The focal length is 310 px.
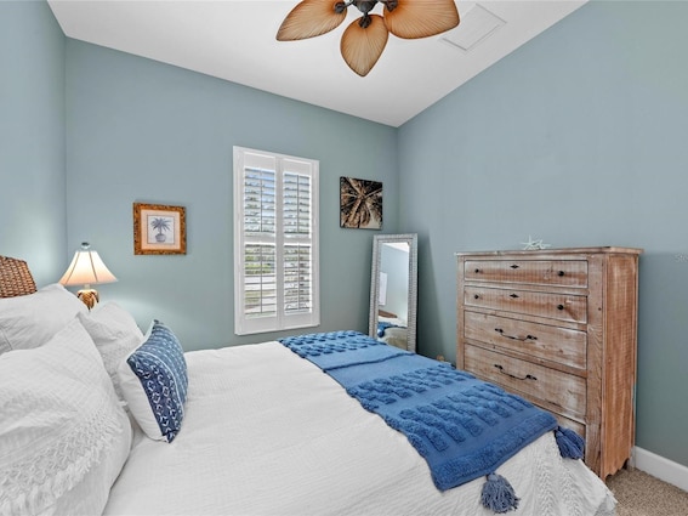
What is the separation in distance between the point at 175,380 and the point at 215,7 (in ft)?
7.49

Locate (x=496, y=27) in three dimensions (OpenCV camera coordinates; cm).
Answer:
(108, -165, 230)

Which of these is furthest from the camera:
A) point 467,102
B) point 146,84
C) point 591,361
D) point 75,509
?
point 467,102

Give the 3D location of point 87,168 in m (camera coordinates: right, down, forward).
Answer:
(-1.95, -0.68, 2.29)

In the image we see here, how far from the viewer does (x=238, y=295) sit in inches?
112

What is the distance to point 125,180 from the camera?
7.90ft

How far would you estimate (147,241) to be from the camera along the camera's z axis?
97.7 inches

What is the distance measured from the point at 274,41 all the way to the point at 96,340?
7.57 feet

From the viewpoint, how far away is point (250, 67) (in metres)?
2.63

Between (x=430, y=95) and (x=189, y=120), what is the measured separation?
2.29m

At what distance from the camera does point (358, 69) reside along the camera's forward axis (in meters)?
1.88

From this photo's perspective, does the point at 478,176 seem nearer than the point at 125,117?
No

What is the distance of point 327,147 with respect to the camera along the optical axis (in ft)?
11.0

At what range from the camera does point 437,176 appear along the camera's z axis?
3319 mm

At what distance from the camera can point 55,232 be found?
204 centimetres

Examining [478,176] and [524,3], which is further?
[478,176]

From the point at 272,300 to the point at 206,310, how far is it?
599mm

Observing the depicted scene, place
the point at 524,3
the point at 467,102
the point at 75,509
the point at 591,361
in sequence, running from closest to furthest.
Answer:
the point at 75,509, the point at 591,361, the point at 524,3, the point at 467,102

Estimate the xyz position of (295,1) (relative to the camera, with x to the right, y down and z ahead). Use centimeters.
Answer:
(-32, -164, 200)

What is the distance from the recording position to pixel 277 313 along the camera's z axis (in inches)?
120

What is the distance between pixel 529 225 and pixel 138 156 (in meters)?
3.13

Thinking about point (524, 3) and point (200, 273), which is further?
point (200, 273)

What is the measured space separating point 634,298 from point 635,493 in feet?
3.38
